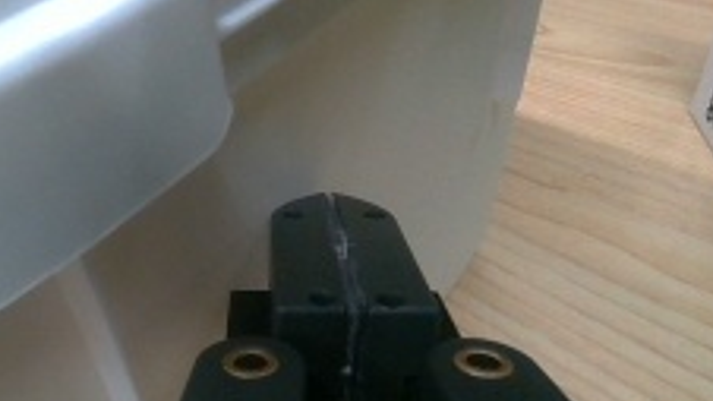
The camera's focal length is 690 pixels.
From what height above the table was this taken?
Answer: It's 157 mm up.
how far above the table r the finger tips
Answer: The drop is 73 mm.
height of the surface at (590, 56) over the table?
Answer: It's 0 mm up.
